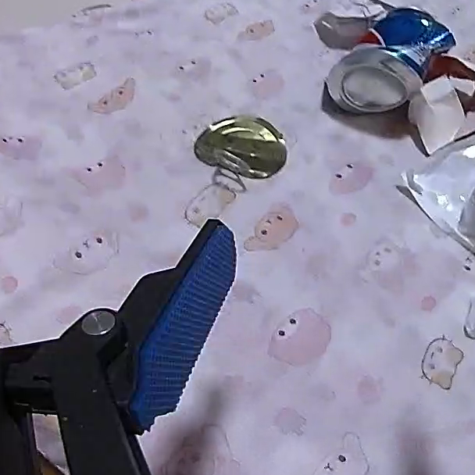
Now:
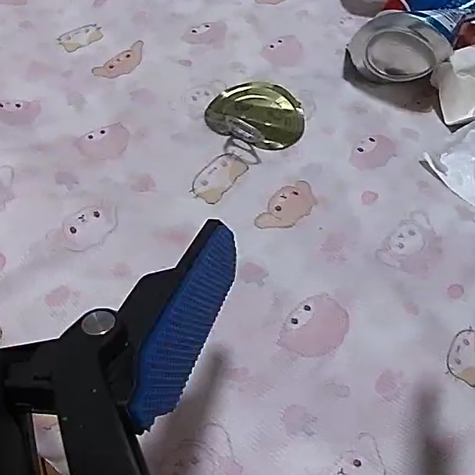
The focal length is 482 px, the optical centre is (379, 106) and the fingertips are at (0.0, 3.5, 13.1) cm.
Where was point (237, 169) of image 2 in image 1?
[226, 197]
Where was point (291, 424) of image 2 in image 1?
[283, 425]
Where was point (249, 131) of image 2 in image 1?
[235, 162]
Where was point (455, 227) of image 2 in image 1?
[429, 245]
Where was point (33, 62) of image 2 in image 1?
[33, 99]
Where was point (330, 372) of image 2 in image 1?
[316, 378]
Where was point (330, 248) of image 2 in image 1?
[312, 266]
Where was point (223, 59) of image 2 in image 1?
[209, 94]
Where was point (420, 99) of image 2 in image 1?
[394, 128]
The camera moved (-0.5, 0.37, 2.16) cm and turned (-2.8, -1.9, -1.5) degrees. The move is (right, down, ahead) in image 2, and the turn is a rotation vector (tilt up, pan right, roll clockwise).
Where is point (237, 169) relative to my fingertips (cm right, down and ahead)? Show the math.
In image 1: (226, 197)
Lens distortion: small
Corrected for the turn = (226, 197) rotated by (2.8, 1.9, 1.5) degrees = (243, 168)
Parallax in x = 243 - 237 = 6 px, too small to triangulate
Depth ≈ 23.1 cm
Right of the camera ≈ -7.1 cm
Down from the camera ≈ 3.2 cm
Offset = (right, down, depth) - fingertips = (-7.1, 3.2, 23.1) - (0.0, 3.5, 13.1) = (-7.1, -0.3, 10.0) cm
If I closed now, would that point be between the fingertips? no
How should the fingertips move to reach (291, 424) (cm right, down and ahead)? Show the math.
In image 1: (283, 425)
Lens distortion: too large to triangulate
Depth ≈ 14.1 cm
Right of the camera ≈ -3.1 cm
Down from the camera ≈ 11.3 cm
Offset = (right, down, depth) - fingertips = (-3.1, 11.3, 14.1) - (0.0, 3.5, 13.1) = (-3.1, 7.8, 1.0) cm
If I closed now, would that point be between the fingertips? no
